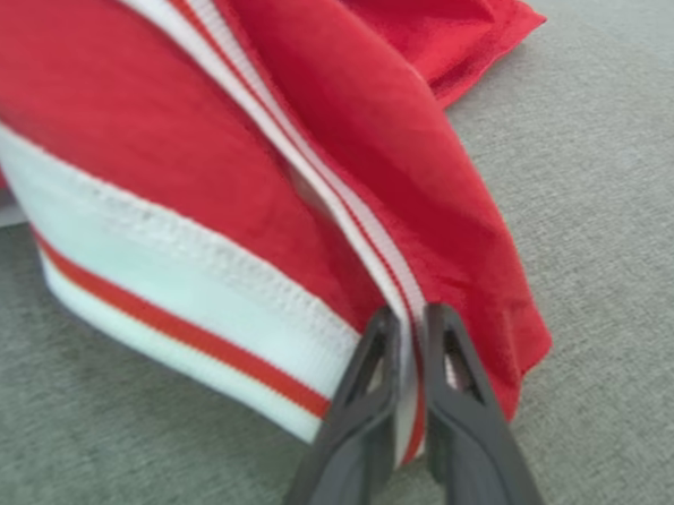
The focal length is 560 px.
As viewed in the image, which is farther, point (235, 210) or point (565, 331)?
point (565, 331)

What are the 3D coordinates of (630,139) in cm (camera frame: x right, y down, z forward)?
(12.1, -4.8, 21.7)

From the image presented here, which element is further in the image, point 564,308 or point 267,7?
point 564,308

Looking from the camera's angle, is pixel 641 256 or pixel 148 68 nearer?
pixel 148 68

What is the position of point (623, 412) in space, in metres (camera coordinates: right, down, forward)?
(0.076, 0.042, 0.133)

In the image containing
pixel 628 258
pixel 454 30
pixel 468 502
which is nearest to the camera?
pixel 468 502

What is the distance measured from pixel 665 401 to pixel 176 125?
13.9 cm

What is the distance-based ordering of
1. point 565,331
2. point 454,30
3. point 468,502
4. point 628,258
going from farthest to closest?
point 454,30 > point 628,258 > point 565,331 > point 468,502

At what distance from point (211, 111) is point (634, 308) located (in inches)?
5.34

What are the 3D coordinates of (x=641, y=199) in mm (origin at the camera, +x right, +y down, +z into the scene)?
(113, -20, 192)

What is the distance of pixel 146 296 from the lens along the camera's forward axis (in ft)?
0.294

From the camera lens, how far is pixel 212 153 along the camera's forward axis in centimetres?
9.2

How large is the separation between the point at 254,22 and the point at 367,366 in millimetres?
65

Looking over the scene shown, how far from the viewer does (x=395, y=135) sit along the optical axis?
0.103 metres

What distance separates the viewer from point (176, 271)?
0.089 m

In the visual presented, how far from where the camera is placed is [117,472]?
0.101 metres

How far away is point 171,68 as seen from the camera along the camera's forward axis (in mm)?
91

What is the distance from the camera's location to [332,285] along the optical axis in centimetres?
9.8

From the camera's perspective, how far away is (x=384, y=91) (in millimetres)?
102

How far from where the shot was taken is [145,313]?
9.0 cm

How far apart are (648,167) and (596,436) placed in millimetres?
128

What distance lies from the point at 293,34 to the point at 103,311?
58 mm
